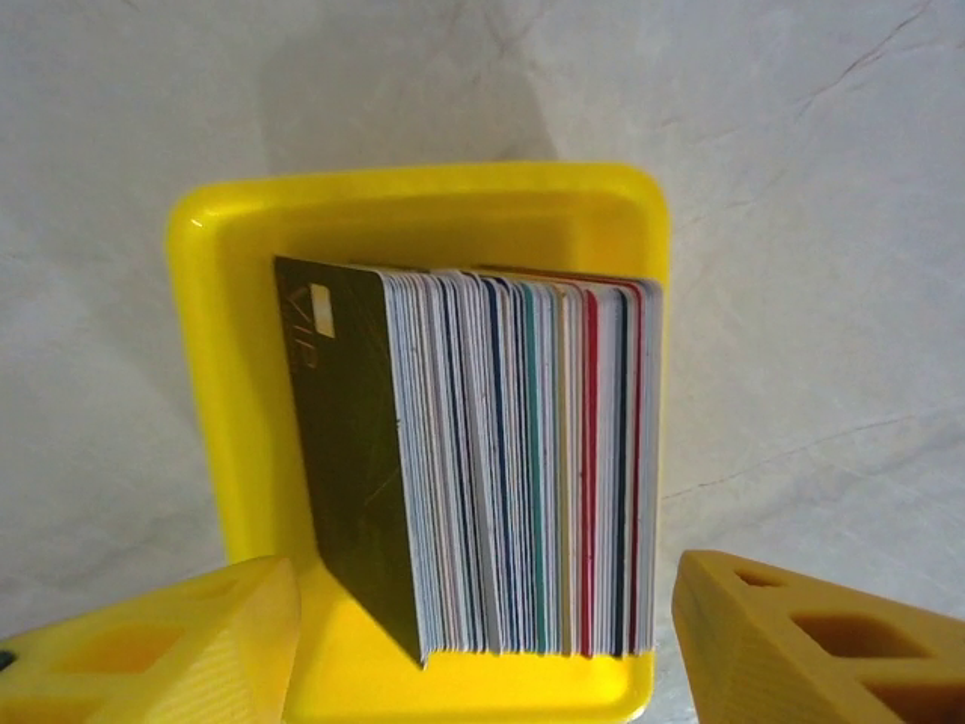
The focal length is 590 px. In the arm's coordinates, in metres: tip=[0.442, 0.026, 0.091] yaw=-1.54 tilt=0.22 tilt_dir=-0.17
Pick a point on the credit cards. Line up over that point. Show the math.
Credit cards: at (498, 469)
Going straight down, the gripper lands at: (479, 518)
Error right in the picture ≈ 0.003 m
Error up in the picture ≈ 0.010 m
Picture right, in the arm's axes = (cos(yaw), sin(yaw)) = (cos(-1.54), sin(-1.54)) = (0.031, -1.000)
Picture up, in the arm's axes = (-sin(yaw), cos(yaw)) = (1.000, 0.031)
Move = error right × picture right + error up × picture up = 0.003 × (0.031, -1.000) + 0.010 × (1.000, 0.031) = (0.010, -0.003) m
Target = tip + move = (0.442, 0.026) + (0.010, -0.003) = (0.452, 0.023) m
Length of the move = √(0.010² + (-0.003)²) = 0.010 m
Lined up to begin with (within 0.02 m)? 0.010 < 0.02, so yes
